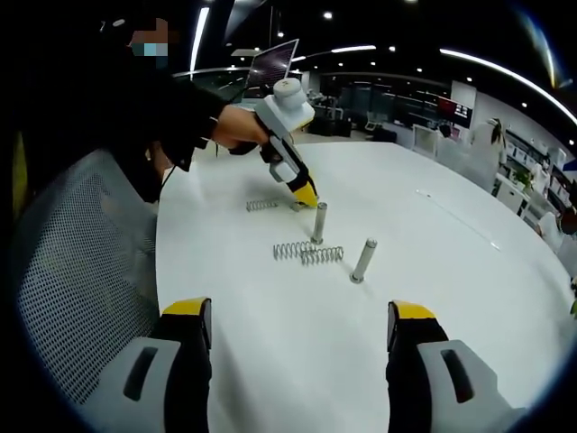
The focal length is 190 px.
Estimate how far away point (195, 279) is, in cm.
19.2
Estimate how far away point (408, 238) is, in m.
0.273
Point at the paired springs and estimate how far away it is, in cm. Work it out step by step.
Position in the image: (306, 253)
Opposite edges: (273, 253), (343, 253)
Apparent size = 343 − 273 = 70 px
True size ≈ 9.0 cm
Distance = focal length × true size ÷ apparent size = 190 × 9.0 ÷ 70 = 24.4 cm
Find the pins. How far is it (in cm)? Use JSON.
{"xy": [317, 223], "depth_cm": 23.7}
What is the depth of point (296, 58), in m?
3.995
